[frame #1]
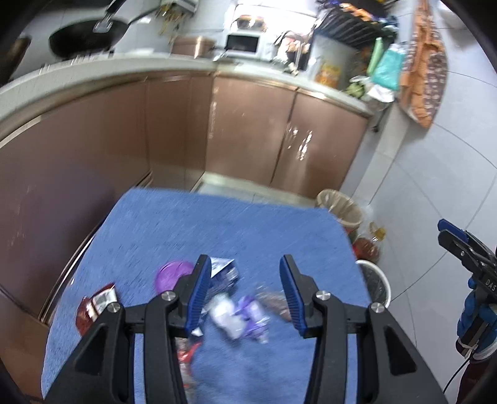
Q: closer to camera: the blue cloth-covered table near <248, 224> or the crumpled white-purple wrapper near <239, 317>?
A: The crumpled white-purple wrapper is nearer the lens.
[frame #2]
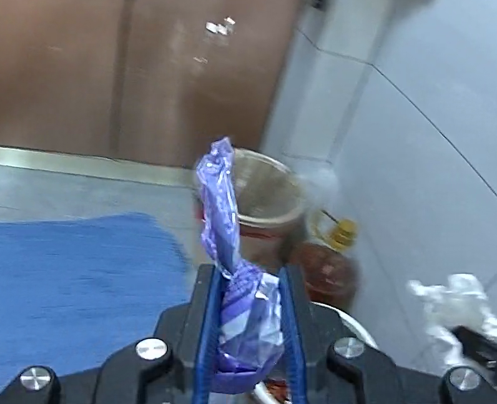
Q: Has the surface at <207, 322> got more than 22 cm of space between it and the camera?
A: no
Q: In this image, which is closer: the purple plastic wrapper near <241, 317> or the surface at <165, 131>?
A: The purple plastic wrapper near <241, 317> is closer to the camera.
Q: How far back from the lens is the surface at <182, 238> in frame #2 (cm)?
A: Depth: 110.5 cm.
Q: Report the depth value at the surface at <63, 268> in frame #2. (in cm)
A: It's about 38.1 cm away.
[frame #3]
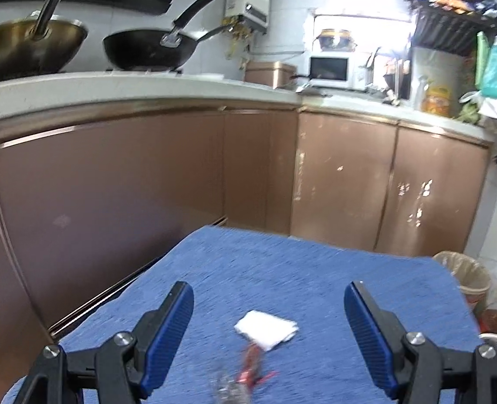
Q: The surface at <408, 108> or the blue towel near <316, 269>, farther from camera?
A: That's the surface at <408, 108>.
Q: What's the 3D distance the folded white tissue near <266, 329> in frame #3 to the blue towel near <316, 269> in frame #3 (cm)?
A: Best guess: 18.4 cm.
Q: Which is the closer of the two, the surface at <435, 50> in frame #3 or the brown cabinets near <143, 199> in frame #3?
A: The brown cabinets near <143, 199> in frame #3, I think.
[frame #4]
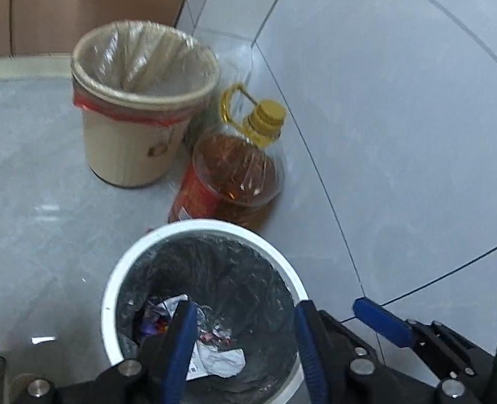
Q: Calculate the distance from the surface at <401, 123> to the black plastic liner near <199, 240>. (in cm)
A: I get 28.1 cm.
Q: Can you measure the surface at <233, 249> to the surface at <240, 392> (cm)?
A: Somewhere around 18.9 cm.
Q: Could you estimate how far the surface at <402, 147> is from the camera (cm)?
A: Roughly 32.6 cm from the viewpoint.
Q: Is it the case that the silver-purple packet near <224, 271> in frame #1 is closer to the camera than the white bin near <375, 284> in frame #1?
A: yes
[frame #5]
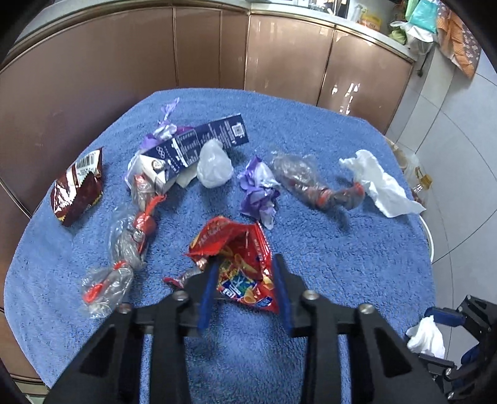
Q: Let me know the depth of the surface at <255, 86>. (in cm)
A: Close to 97.2 cm.
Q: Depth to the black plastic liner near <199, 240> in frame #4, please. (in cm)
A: The depth is 37.8 cm.
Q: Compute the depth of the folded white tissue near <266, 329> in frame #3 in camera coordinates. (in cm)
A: Maybe 32.5 cm.
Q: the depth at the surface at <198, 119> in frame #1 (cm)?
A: I'd say 86.5 cm.
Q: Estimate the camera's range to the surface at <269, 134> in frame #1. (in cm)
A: Close to 102.6 cm.
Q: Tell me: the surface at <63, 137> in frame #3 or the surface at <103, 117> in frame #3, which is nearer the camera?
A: That's the surface at <63, 137> in frame #3.
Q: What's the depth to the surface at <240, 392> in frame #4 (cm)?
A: About 34.3 cm from the camera.
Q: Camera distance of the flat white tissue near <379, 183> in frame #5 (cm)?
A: I'd estimate 19.1 cm.
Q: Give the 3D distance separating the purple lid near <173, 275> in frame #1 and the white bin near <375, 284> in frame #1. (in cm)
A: Around 79.2 cm.
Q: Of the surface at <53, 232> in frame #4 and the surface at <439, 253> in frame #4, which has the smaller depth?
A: The surface at <439, 253> in frame #4.
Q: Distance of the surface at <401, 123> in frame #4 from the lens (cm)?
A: The depth is 32.7 cm.
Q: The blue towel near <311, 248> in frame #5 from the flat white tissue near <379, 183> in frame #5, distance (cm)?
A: Looks like 12.4 cm.
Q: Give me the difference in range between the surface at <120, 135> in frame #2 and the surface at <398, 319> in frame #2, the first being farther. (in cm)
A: 41.5 cm farther.
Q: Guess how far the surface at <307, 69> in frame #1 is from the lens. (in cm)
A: Roughly 115.3 cm.
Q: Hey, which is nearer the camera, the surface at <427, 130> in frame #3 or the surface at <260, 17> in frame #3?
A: The surface at <427, 130> in frame #3.
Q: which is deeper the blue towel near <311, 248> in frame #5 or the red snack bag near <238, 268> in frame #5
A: The blue towel, by depth.
